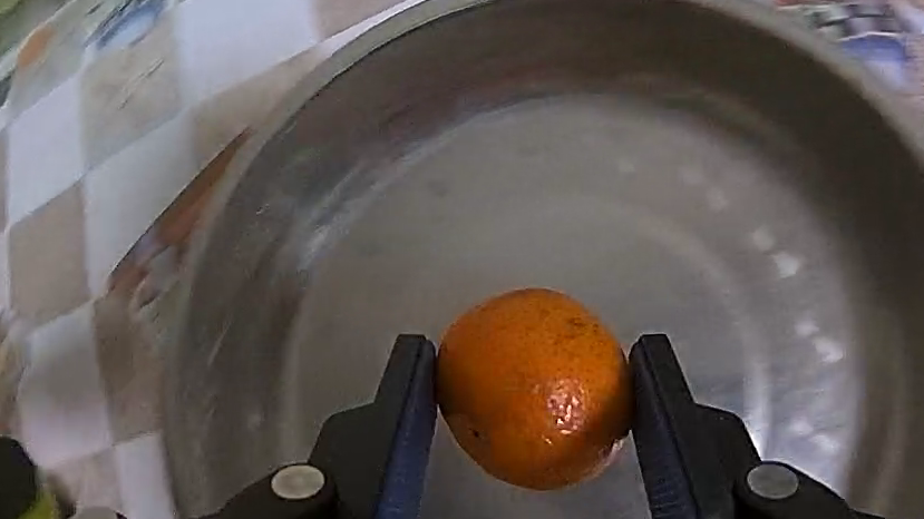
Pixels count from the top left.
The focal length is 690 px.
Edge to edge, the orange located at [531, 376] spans 0.032 meters.
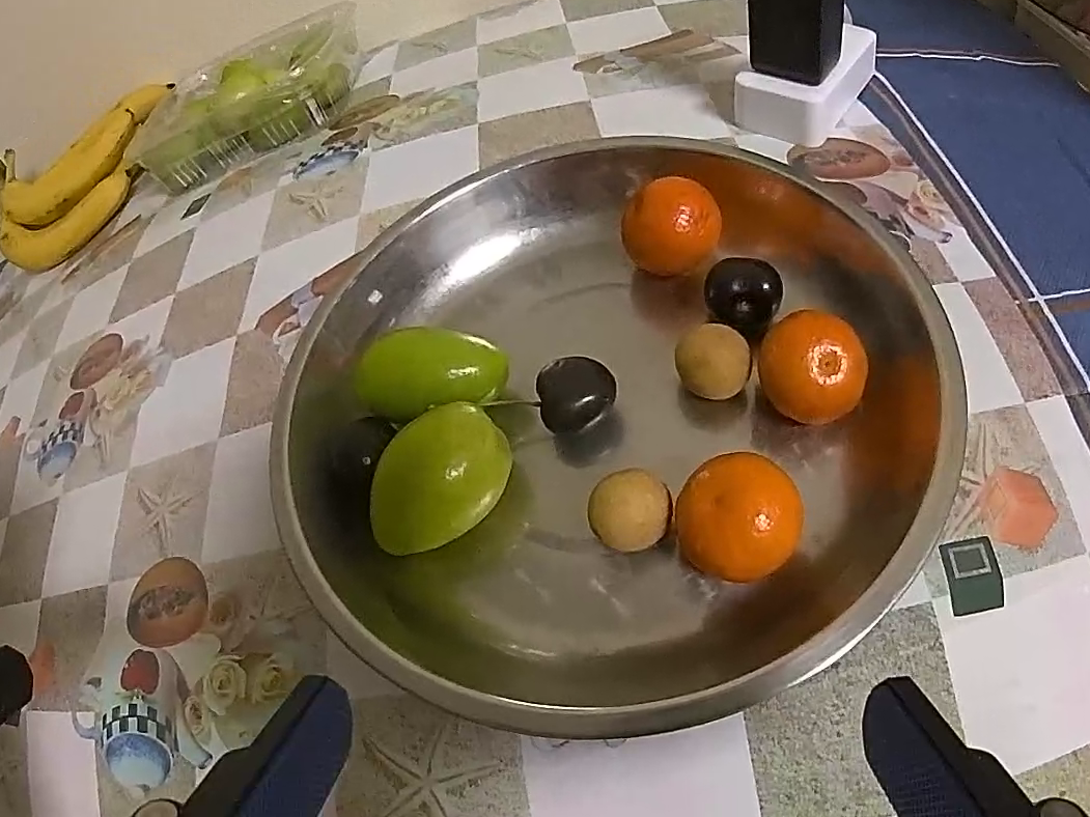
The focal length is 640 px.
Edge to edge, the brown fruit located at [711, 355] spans 0.025 meters.
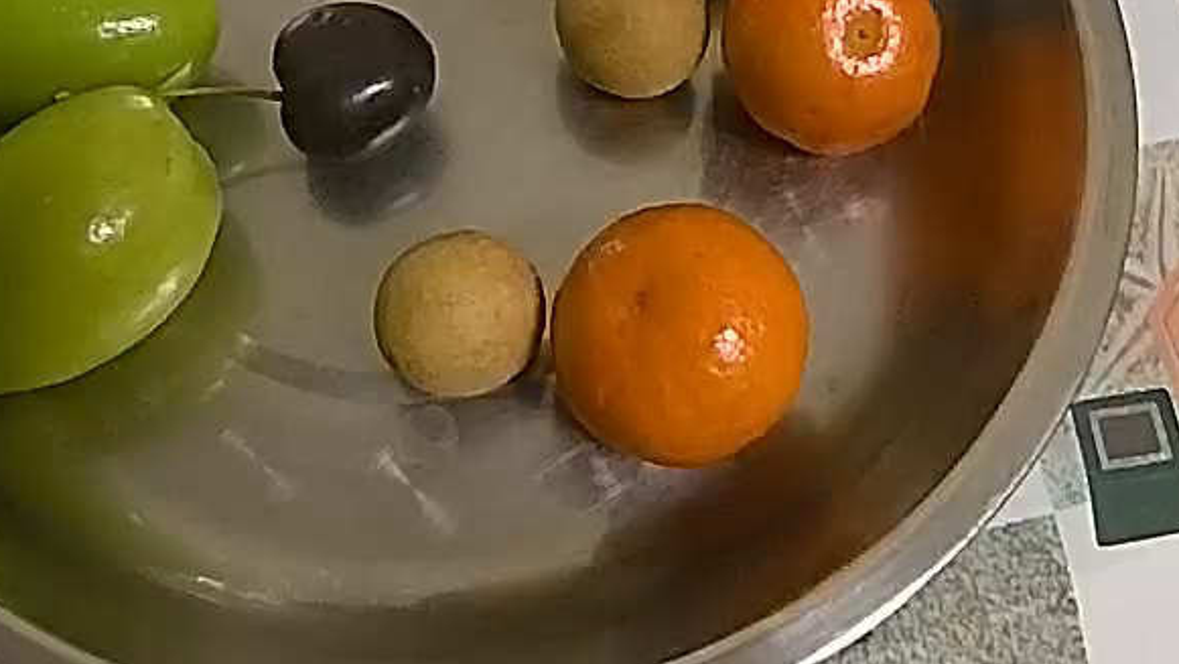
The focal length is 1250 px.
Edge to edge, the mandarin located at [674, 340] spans 0.035 meters.
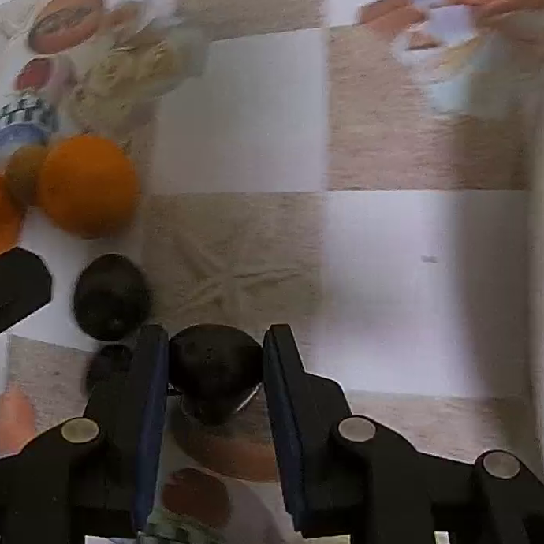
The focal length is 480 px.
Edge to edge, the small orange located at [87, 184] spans 0.036 meters.
